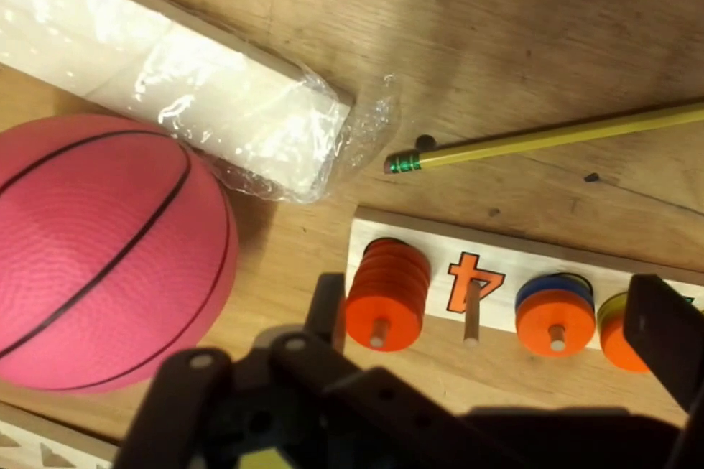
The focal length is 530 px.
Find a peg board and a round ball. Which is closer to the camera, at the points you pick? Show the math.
Peg board: pixel (515, 260), depth ≈ 26.2 cm
Round ball: pixel (84, 243), depth ≈ 18.5 cm
Comparison: 18.5 < 26.2
Closer: round ball
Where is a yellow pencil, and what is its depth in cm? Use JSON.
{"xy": [406, 161], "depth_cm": 24.5}
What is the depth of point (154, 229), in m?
0.198
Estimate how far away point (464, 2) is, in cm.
21.0
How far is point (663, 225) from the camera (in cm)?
25.0
